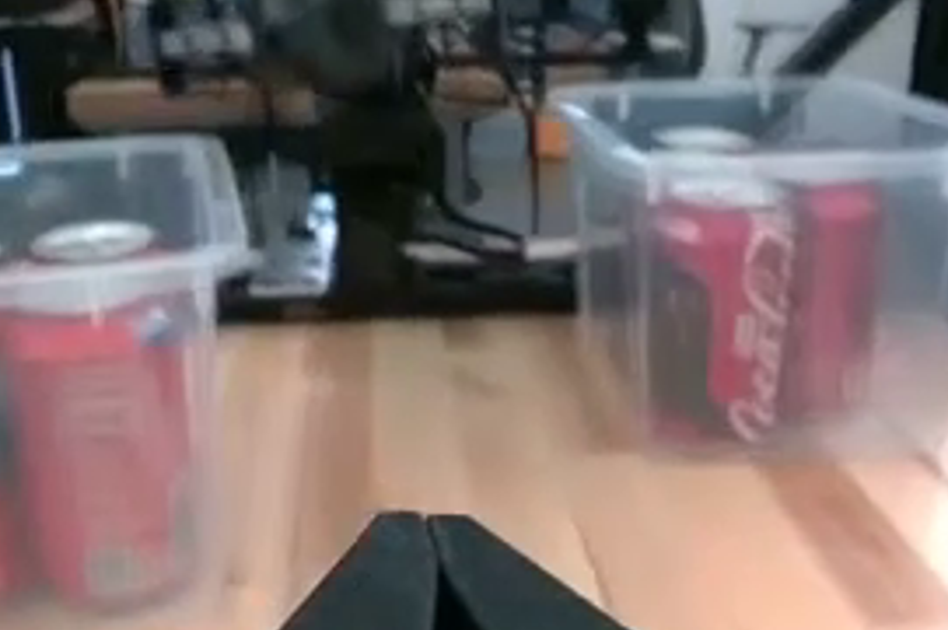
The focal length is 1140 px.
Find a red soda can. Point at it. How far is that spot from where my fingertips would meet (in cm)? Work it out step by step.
Where the fingertips would meet: at (430, 569), depth ≈ 11.0 cm
Red soda can: at (99, 330), depth ≈ 38.3 cm
Ahead = object depth − fingertip depth = 38.3 − 11.0 = 27.3 cm
Right of the fingertips ≈ -8.6 cm
Down from the fingertips ≈ -3.3 cm
Total distance = √(ahead² + right² + down²) = √(27.3² + (-8.6)² + (-3.3)²) = 28.8 cm
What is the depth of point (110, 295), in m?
0.37
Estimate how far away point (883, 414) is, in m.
0.51
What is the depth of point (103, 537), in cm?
42.0
